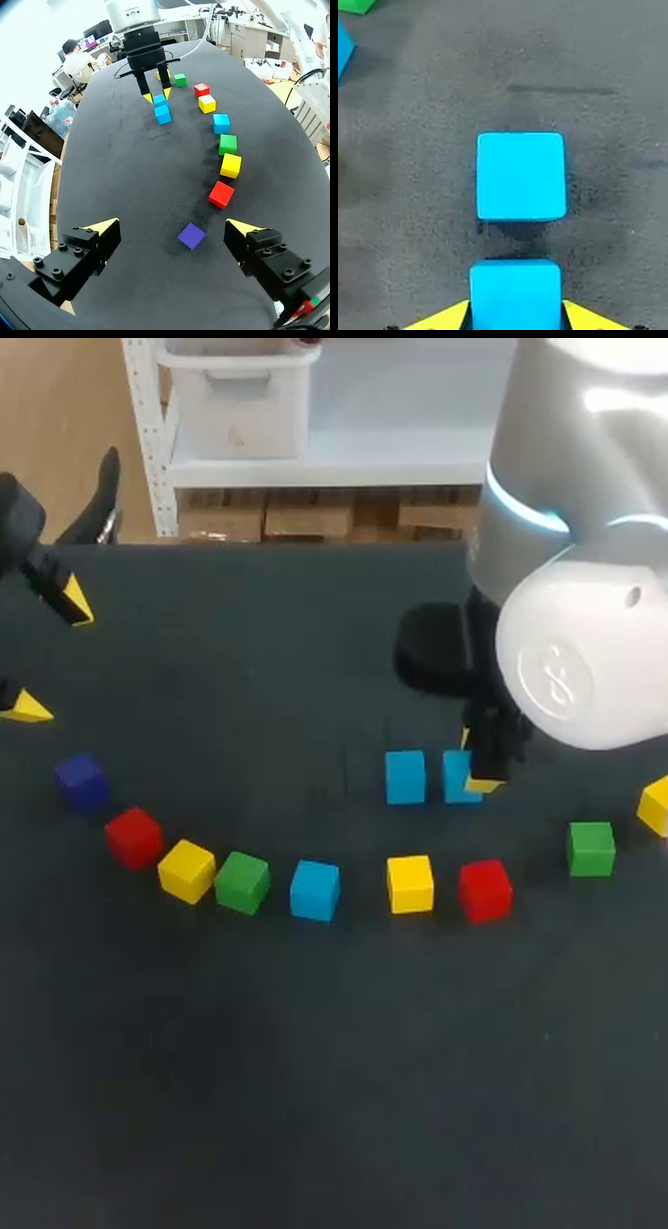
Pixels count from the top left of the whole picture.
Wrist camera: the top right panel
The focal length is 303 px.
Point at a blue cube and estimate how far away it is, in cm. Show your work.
Location: (515, 304)
Opposite edges: (471, 304), (561, 304)
Size in pixels = 561 − 471 = 90 px
Physical size ≈ 2.8 cm
Distance = focal length × physical size / size in pixels = 303 × 2.8 / 90 = 9.4 cm
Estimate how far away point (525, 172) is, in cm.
10.0
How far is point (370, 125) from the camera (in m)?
0.130
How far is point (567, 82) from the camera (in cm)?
13.7
